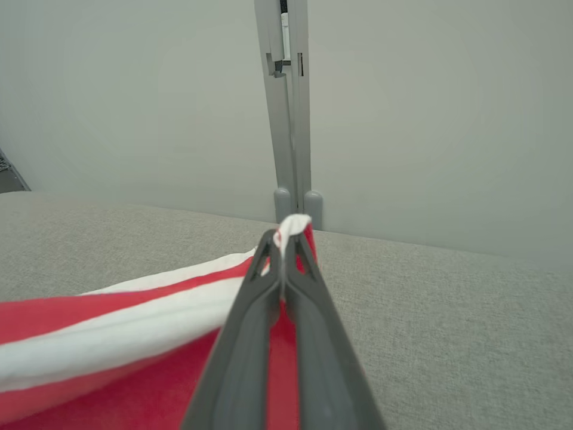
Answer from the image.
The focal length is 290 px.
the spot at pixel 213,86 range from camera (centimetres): 54.6
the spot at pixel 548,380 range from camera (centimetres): 19.9
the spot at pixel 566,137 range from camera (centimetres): 42.7
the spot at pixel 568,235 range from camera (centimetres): 51.1
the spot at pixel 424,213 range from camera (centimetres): 57.3
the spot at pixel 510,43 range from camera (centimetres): 38.2
